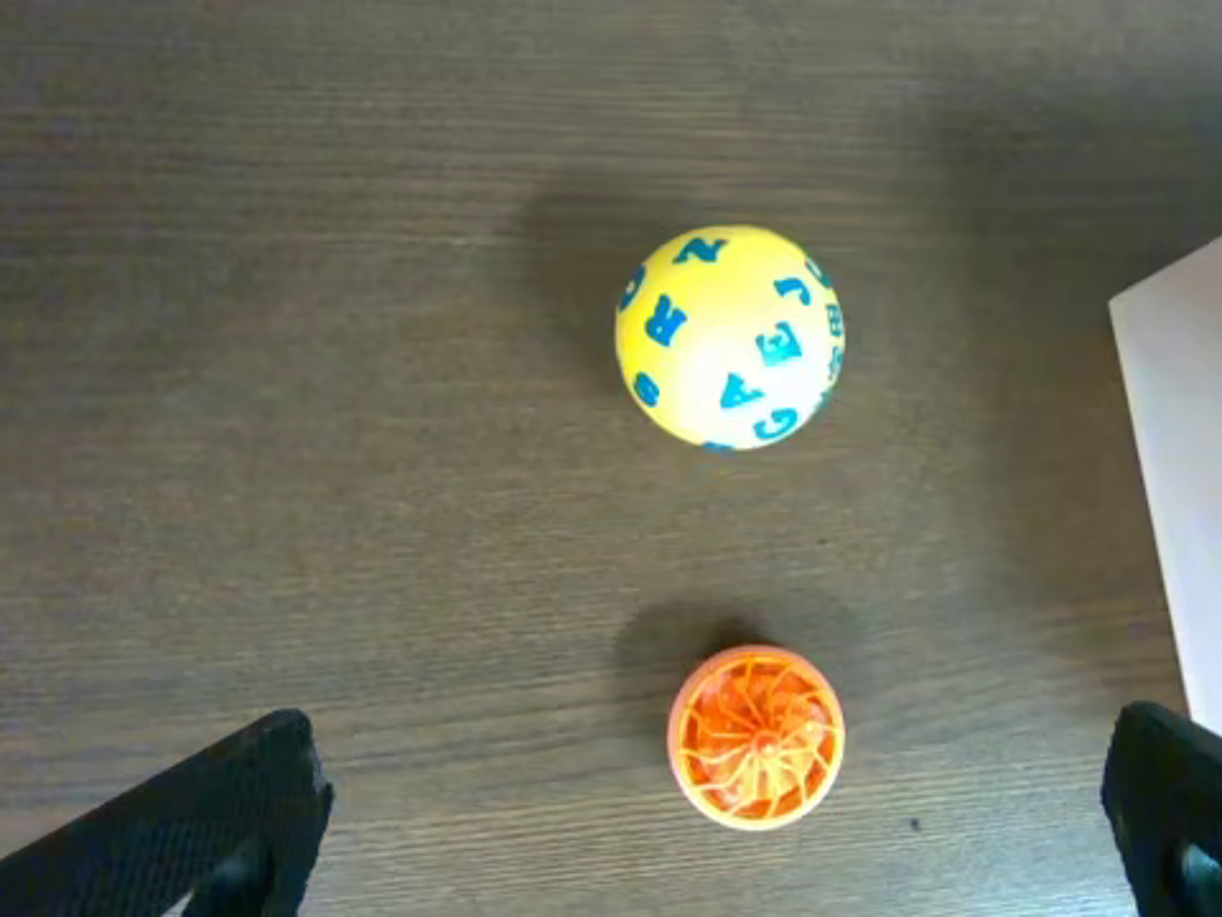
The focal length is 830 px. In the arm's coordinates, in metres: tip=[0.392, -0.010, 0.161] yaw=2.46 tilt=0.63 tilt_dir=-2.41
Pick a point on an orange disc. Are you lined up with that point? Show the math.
Orange disc: pixel (757, 722)
Spot straight below the gripper: (657, 657)
Offset right in the picture ≈ 0.027 m
Offset up in the picture ≈ -0.016 m
Picture right, in the arm's axes = (cos(yaw), sin(yaw)) = (cos(2.46), sin(2.46)) = (-0.777, 0.630)
Picture up, in the arm's axes = (-sin(yaw), cos(yaw)) = (-0.630, -0.777)
Move = offset right × picture right + offset up × picture up = 0.027 × (-0.777, 0.630) + (-0.016) × (-0.630, -0.777) = (-0.011, 0.029) m
Goal = tip + move = (0.392, -0.010) + (-0.011, 0.029) = (0.381, 0.019) m
Distance to move = √((-0.011)² + 0.029²) = 0.031 m
Lined up (within 0.02 m)? 0.031 ≥ 0.02, so no
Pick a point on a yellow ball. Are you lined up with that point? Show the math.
Yellow ball: pixel (729, 304)
Spot straight below the gripper: (657, 657)
Offset right in the picture ≈ 0.013 m
Offset up in the picture ≈ 0.094 m
Picture right, in the arm's axes = (cos(yaw), sin(yaw)) = (cos(2.46), sin(2.46)) = (-0.777, 0.630)
Picture up, in the arm's axes = (-sin(yaw), cos(yaw)) = (-0.630, -0.777)
Move = offset right × picture right + offset up × picture up = 0.013 × (-0.777, 0.630) + 0.094 × (-0.630, -0.777) = (-0.069, -0.065) m
Goal = tip + move = (0.392, -0.010) + (-0.069, -0.065) = (0.323, -0.075) m
Distance to move = √((-0.069)² + (-0.065)²) = 0.095 m
Lined up (within 0.02 m)? 0.095 ≥ 0.02, so no
